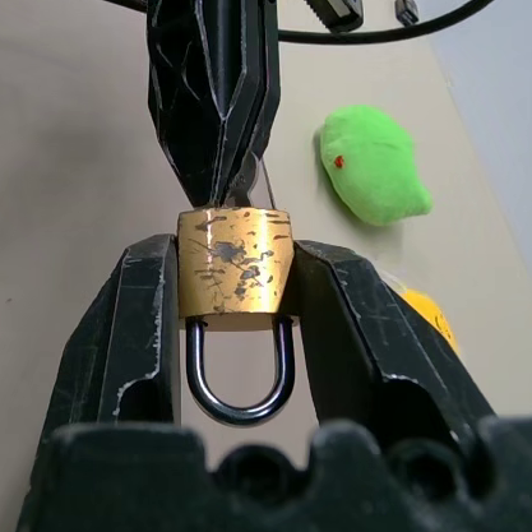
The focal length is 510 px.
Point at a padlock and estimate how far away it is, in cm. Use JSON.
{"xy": [235, 258], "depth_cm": 9.4}
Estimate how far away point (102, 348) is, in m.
0.067
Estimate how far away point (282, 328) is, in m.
0.096
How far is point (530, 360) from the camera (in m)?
0.430
